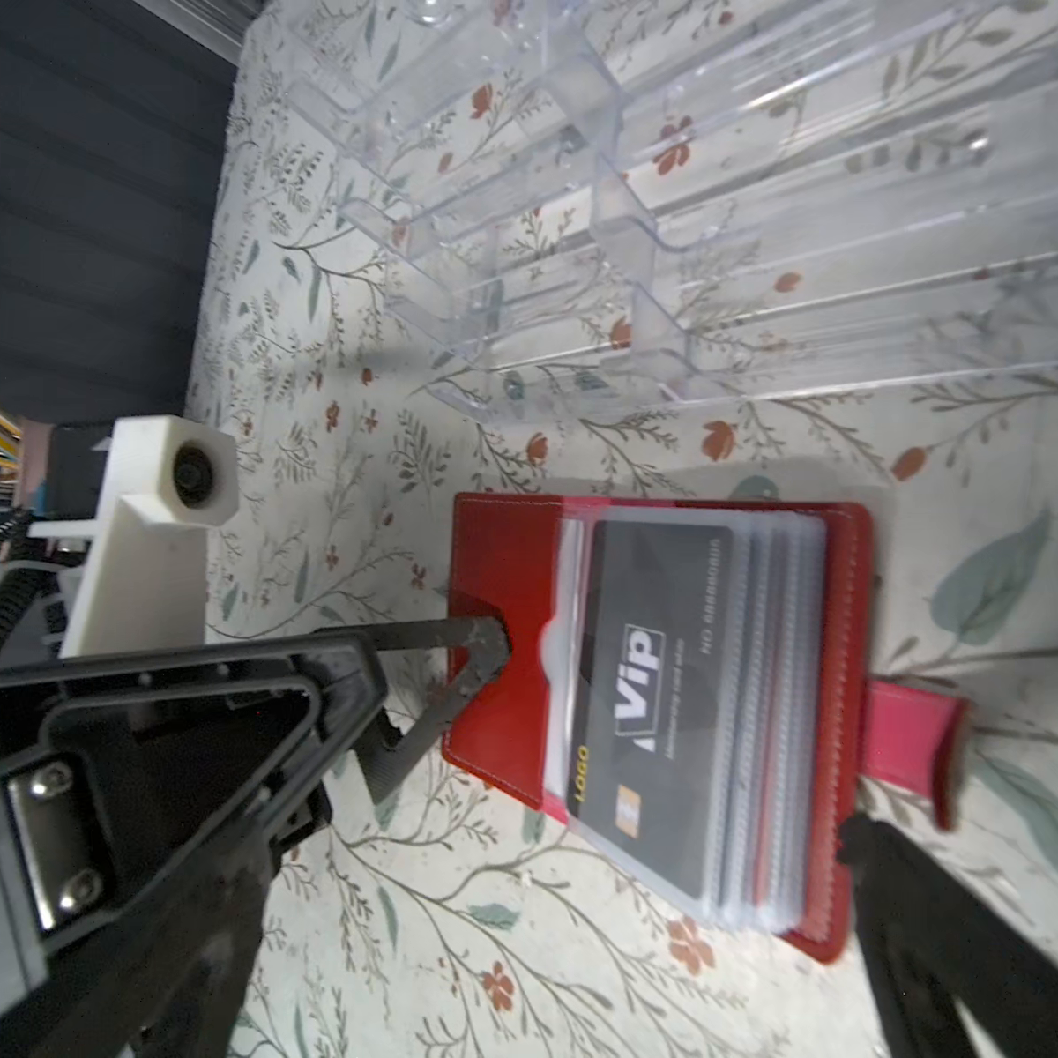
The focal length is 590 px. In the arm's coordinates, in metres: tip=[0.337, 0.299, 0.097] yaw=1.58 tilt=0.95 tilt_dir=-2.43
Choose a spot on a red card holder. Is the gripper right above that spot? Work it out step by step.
Red card holder: at (502, 526)
Where the gripper would land: (758, 791)
Offset right in the image ≈ -0.099 m
Offset up in the image ≈ 0.074 m
Image right, in the arm's axes = (cos(yaw), sin(yaw)) = (cos(1.58), sin(1.58)) = (-0.009, 1.000)
Image up, in the arm's axes = (-sin(yaw), cos(yaw)) = (-1.000, -0.009)
Move = offset right × image right + offset up × image up = -0.099 × (-0.009, 1.000) + 0.074 × (-1.000, -0.009) = (-0.073, -0.100) m
Target = tip + move = (0.337, 0.299) + (-0.073, -0.100) = (0.264, 0.199) m
Distance to move = √((-0.073)² + (-0.100)²) = 0.124 m
Lined up (within 0.02 m)? 0.124 ≥ 0.02, so no
